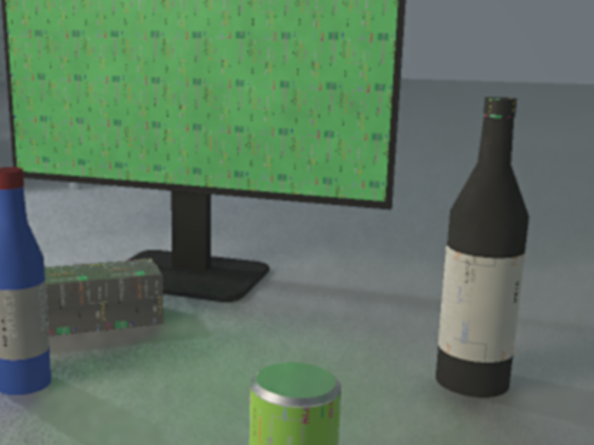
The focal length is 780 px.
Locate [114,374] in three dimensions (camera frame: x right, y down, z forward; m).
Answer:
(-0.199, 0.166, 0.829)

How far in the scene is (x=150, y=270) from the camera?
3.175ft

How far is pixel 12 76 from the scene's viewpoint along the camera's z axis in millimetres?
1147

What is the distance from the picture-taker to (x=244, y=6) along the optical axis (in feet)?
3.381

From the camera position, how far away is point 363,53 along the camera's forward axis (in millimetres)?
1006

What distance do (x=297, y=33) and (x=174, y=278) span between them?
1.259ft

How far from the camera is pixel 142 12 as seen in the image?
106.9 cm

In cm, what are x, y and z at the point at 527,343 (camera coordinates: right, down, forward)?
(27.4, 14.5, 96.4)

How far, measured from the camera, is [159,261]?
3.900ft

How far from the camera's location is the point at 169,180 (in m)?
1.120

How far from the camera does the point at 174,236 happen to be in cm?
115.0

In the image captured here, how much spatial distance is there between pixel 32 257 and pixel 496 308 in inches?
18.29
